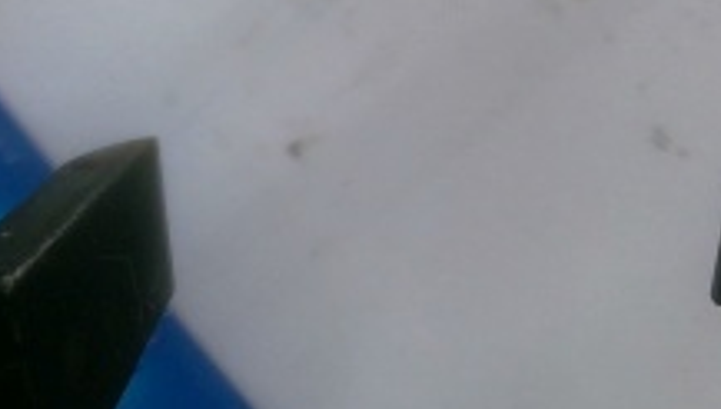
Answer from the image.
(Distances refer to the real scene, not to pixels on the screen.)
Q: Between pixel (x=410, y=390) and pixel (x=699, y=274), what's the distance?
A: 12.2 cm
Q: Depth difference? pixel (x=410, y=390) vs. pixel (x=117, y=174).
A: 20.8 cm
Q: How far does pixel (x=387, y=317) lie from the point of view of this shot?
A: 29.5 cm
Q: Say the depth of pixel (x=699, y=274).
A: 27.7 cm
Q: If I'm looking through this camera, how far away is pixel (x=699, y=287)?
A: 27.7 cm
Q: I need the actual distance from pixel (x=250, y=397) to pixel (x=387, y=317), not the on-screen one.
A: 6.7 cm
